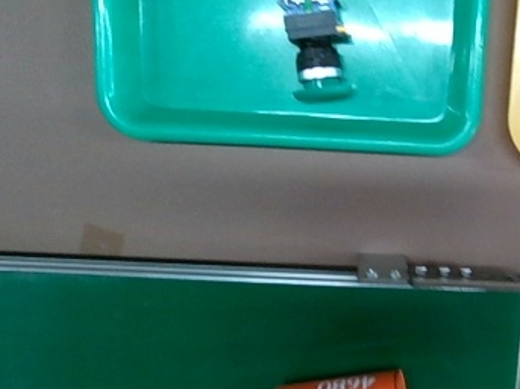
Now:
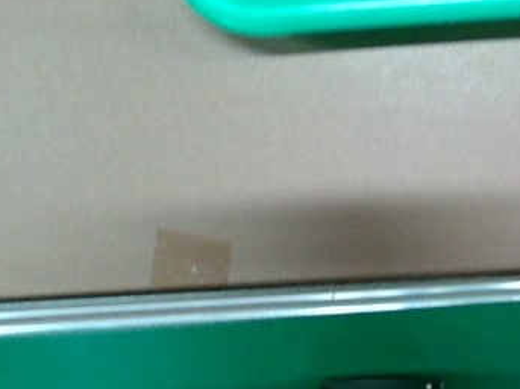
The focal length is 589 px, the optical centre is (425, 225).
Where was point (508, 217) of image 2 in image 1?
[270, 236]
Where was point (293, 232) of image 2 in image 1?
[157, 233]
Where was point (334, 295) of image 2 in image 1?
[159, 270]
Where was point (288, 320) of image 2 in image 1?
[135, 279]
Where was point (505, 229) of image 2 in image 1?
[268, 242]
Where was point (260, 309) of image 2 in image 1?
[123, 273]
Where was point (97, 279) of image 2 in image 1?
[49, 246]
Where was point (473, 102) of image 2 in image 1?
[255, 177]
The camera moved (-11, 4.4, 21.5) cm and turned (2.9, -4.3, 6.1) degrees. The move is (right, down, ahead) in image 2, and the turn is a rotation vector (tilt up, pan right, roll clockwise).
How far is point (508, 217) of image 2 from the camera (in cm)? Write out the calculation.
Same point in image 1: (270, 236)
Lens distortion: small
With the camera's turn undone = (270, 236) rotated by (-2.9, 4.3, -6.1) degrees = (320, 279)
Shift in x = 320 − 508 = -188 px
Pixels from centre = 320 − 425 = -105 px
Depth = (focal length × move right − pixels from centre × move ahead) ÷ shift = (589 × (-11) − (-105) × 21.5) ÷ (-188) = (-6479 − (-2257.5)) ÷ (-188) = -4221.5 ÷ (-188) = 22.5 cm
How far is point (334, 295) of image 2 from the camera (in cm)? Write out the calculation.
Same point in image 1: (159, 270)
Lens distortion: small
With the camera's turn undone = (159, 270) rotated by (-2.9, 4.3, -6.1) degrees = (217, 323)
Shift in x = 217 − 334 = -117 px
Pixels from centre = 217 − 425 = -208 px
Depth = (focal length × move right − pixels from centre × move ahead) ÷ shift = (589 × (-11) − (-208) × 21.5) ÷ (-117) = (-6479 − (-4472)) ÷ (-117) = -2007 ÷ (-117) = 17.2 cm
